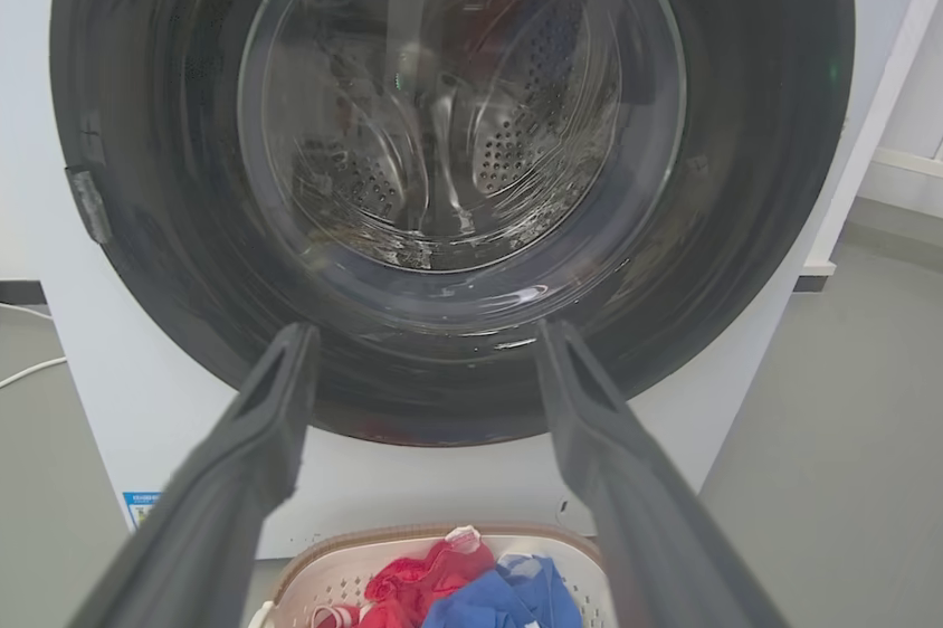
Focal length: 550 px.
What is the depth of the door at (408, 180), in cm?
35.4
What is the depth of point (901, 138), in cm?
150.3
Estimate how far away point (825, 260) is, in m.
1.215
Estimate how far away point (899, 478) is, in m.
0.783
